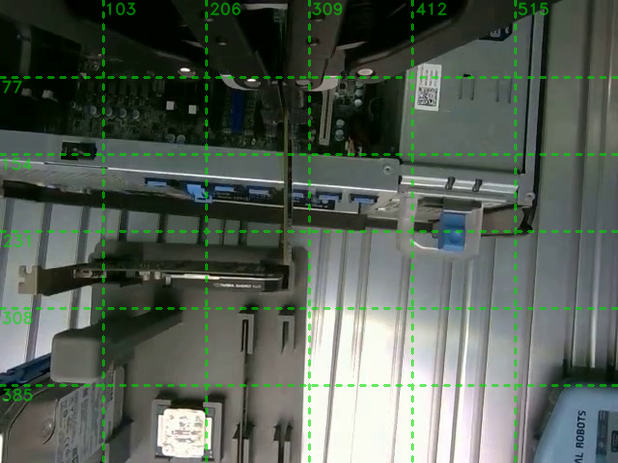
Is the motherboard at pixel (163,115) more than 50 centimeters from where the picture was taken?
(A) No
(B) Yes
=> A
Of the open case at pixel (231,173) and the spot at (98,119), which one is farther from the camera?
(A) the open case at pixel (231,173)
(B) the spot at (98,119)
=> B
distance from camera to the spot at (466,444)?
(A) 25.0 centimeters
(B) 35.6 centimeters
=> B
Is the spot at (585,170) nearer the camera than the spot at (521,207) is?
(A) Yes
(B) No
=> B
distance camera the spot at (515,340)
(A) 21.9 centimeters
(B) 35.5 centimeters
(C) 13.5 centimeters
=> B
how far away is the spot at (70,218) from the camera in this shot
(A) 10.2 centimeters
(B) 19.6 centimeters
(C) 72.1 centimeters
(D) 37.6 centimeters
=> D
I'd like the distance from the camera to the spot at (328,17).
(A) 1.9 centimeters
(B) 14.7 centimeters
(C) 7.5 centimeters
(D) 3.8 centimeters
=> C
